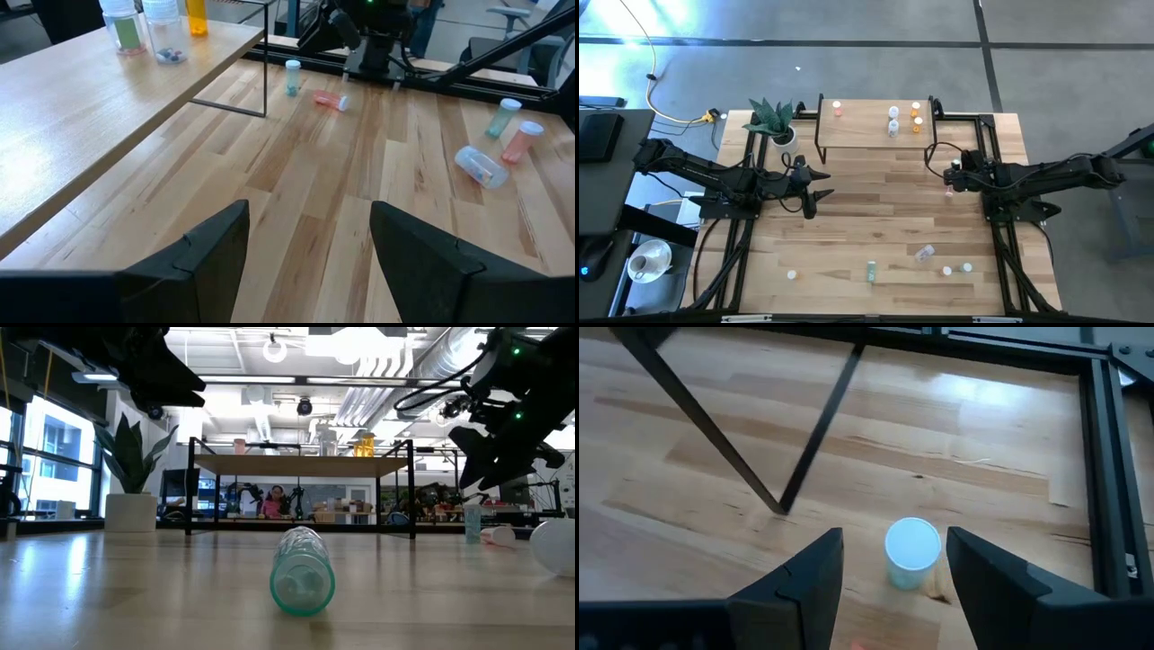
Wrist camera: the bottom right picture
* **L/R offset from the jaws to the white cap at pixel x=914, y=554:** right: 8 millimeters
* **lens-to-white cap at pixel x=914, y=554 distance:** 133 millimeters
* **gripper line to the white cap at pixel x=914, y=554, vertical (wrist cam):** down: 19 millimeters
